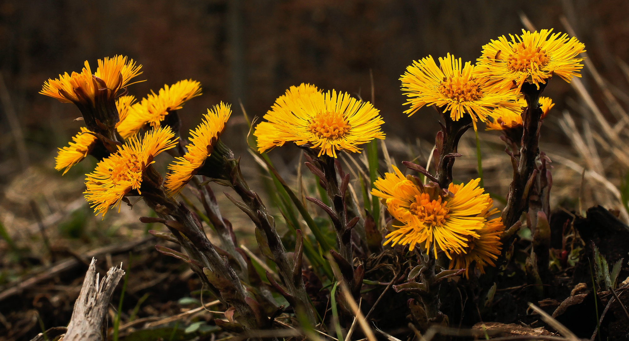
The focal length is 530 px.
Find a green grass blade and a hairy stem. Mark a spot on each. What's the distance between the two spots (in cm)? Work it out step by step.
Green grass blade: at (297, 203), depth ~ 15.0 cm
Hairy stem: at (198, 248), depth ~ 13.4 cm
Offset across the image ~ 2.7 cm
Depth offset = 15.0 - 13.4 = 1.6 cm
Distance = sqrt(offset across the image**2 + depth offset**2) = sqrt(2.7**2 + 1.6**2) = 3.1 cm
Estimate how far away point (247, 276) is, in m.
0.160
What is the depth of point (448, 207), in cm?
11.9
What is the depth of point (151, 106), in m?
0.146
